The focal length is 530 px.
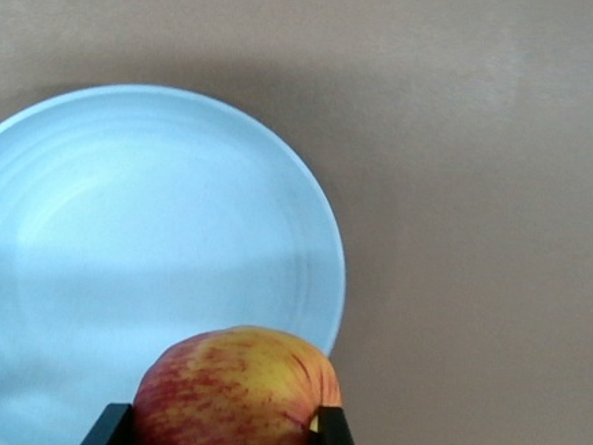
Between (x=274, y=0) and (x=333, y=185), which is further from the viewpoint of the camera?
(x=333, y=185)

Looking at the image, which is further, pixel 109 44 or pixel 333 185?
pixel 333 185

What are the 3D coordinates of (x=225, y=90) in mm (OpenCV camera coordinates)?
(-34, -63, 253)

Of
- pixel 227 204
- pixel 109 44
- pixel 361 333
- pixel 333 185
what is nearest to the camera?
pixel 109 44

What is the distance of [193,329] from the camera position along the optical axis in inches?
10.71

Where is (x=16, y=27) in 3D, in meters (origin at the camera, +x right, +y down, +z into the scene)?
(-0.119, -0.083, 0.219)

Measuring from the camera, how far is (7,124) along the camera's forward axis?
0.203m

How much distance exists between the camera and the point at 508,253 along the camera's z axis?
0.332 meters

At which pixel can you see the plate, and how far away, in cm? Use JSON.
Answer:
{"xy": [117, 261], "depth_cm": 25.0}

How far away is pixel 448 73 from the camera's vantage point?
0.287m

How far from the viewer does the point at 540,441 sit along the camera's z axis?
0.391 m

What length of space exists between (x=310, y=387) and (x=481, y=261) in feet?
0.688

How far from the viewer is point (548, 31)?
0.977 ft

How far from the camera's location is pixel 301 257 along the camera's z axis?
0.896 feet

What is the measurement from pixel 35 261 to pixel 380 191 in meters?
0.180

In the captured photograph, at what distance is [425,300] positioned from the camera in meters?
0.323

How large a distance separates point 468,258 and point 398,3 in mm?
151

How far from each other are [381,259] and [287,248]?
2.51 inches
